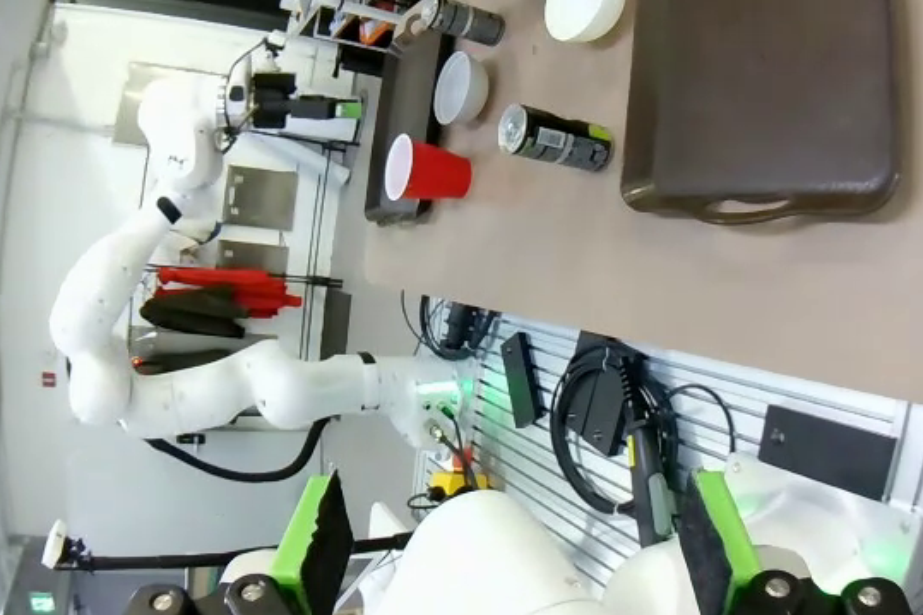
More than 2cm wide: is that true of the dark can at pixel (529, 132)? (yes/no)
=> Yes
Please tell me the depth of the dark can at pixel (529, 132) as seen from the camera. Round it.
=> 59cm
